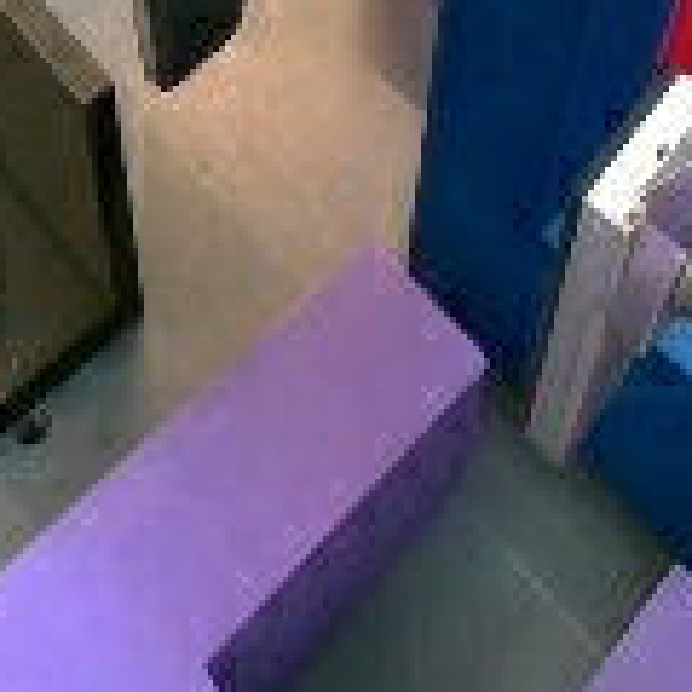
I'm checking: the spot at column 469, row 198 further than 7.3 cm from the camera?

Yes

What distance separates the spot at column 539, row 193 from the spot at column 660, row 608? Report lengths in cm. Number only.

5.9

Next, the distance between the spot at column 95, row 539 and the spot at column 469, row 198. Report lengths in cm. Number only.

8.8

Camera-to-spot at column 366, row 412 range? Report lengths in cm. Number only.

15.5

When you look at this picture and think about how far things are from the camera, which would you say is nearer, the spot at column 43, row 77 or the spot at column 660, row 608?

spot at column 660, row 608

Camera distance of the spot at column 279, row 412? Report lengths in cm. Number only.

15.4

